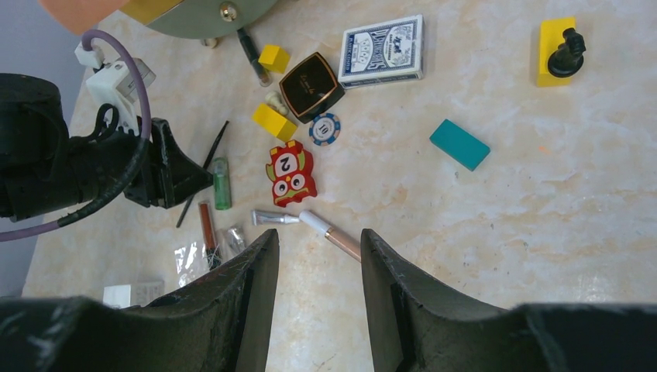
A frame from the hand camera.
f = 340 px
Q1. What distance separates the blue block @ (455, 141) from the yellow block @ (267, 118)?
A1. about 21.6cm

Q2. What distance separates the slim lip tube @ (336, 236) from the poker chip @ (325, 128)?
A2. about 12.7cm

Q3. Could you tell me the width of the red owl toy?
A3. about 5.3cm

